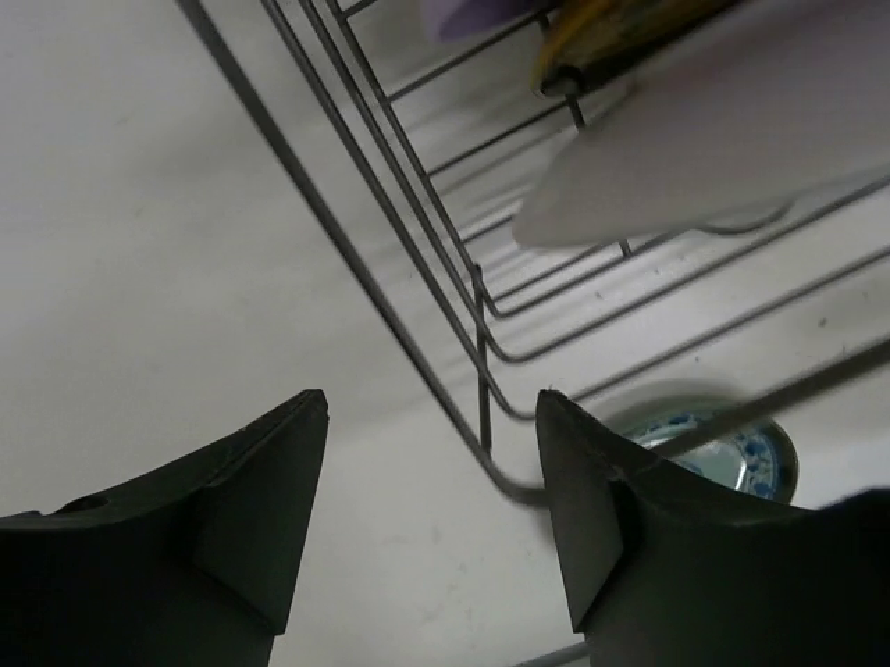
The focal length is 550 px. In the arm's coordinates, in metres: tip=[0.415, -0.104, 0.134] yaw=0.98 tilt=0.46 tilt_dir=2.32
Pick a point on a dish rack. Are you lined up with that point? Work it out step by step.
Dish rack: at (465, 295)
Spot straight below the gripper: (408, 272)
Error right in the picture ~ 0.023 m
Error up in the picture ~ -0.006 m
Picture right, in the arm's axes = (cos(yaw), sin(yaw)) = (cos(0.98), sin(0.98)) = (0.557, 0.830)
Picture up, in the arm's axes = (-sin(yaw), cos(yaw)) = (-0.830, 0.557)
Move = error right * picture right + error up * picture up = 0.023 * (0.557, 0.830) + (-0.006) * (-0.830, 0.557) = (0.018, 0.016) m
Goal = tip + move = (0.415, -0.104) + (0.018, 0.016) = (0.433, -0.088) m
Distance to move = sqrt(0.018**2 + 0.016**2) = 0.024 m
Lined up (within 0.02 m)? 0.024 >= 0.02, so no
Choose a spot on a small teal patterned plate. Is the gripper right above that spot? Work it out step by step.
Small teal patterned plate: at (753, 462)
Spot straight below the gripper: (408, 272)
Error right in the picture ~ 0.205 m
Error up in the picture ~ -0.130 m
Picture right, in the arm's axes = (cos(yaw), sin(yaw)) = (cos(0.98), sin(0.98)) = (0.557, 0.830)
Picture up, in the arm's axes = (-sin(yaw), cos(yaw)) = (-0.830, 0.557)
Move = error right * picture right + error up * picture up = 0.205 * (0.557, 0.830) + (-0.130) * (-0.830, 0.557) = (0.222, 0.098) m
Goal = tip + move = (0.415, -0.104) + (0.222, 0.098) = (0.637, -0.006) m
Distance to move = sqrt(0.222**2 + 0.098**2) = 0.243 m
Lined up (within 0.02 m)? 0.243 >= 0.02, so no
